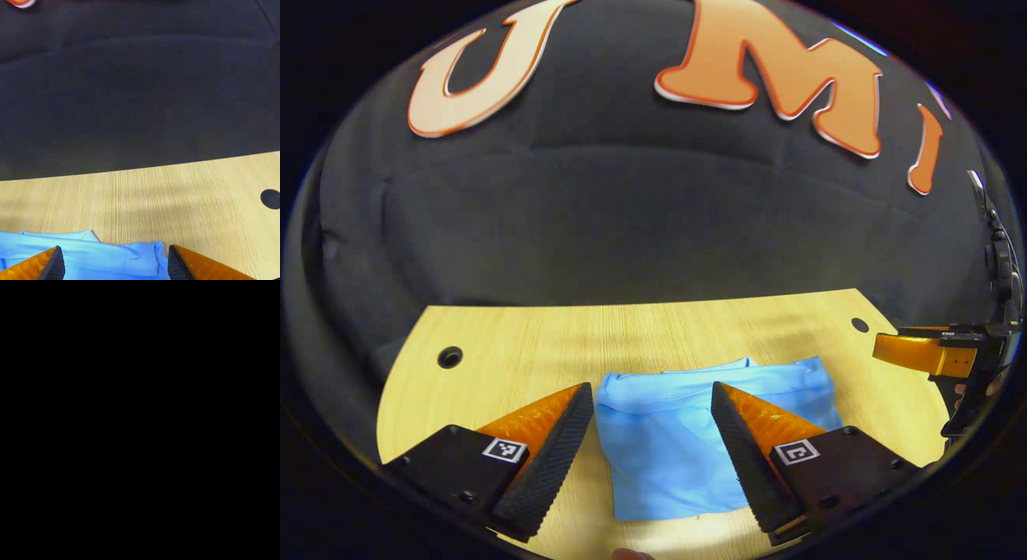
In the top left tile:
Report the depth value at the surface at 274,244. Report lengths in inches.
10.4 inches
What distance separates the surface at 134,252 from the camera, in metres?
0.287 metres
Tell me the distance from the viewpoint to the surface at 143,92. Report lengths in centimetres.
33.7 centimetres
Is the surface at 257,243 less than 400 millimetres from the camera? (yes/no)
yes
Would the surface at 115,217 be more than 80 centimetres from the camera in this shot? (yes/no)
no
